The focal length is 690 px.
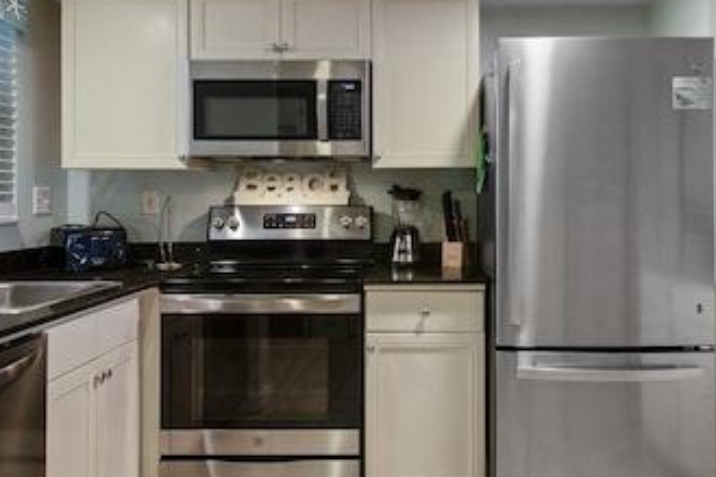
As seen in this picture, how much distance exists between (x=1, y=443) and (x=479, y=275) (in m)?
1.64

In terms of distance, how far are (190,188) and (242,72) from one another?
2.21 feet

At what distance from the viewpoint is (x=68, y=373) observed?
85.0 inches

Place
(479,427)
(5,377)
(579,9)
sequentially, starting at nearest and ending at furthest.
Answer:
(5,377)
(479,427)
(579,9)

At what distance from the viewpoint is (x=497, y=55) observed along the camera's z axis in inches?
90.9

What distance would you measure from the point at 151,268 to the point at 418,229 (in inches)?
46.7

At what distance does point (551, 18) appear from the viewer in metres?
3.13

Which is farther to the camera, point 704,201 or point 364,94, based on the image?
point 364,94

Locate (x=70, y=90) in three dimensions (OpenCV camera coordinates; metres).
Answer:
(-1.16, -0.61, 2.99)

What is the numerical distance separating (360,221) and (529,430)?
3.93ft

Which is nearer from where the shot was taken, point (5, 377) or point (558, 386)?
point (5, 377)

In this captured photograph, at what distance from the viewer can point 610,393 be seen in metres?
2.25

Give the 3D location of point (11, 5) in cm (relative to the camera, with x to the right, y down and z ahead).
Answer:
(-133, -91, 287)

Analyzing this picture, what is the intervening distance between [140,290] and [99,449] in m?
0.58

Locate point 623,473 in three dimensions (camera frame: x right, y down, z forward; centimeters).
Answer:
(90, 80, 227)

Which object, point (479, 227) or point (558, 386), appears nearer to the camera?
point (558, 386)

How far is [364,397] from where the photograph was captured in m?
2.64

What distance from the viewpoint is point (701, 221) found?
221 centimetres

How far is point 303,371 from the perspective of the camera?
264 cm

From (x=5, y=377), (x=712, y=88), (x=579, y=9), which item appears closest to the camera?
(x=5, y=377)

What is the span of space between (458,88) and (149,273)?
1477 millimetres

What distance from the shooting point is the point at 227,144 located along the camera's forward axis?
292cm

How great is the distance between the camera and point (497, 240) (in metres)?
2.33
